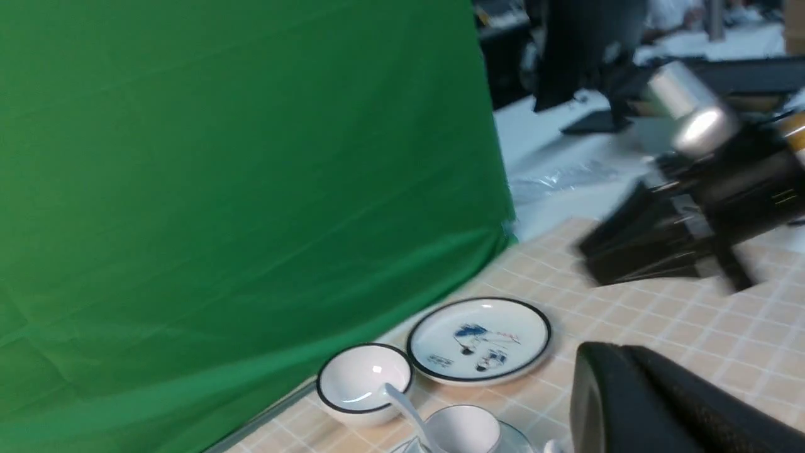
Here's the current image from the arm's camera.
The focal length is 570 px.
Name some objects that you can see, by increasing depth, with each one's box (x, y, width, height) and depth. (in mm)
- white bowl: [316, 343, 98, 84]; 666 mm
- white plate: [407, 297, 145, 89]; 750 mm
- clear plastic bag: [509, 160, 111, 43]; 1288 mm

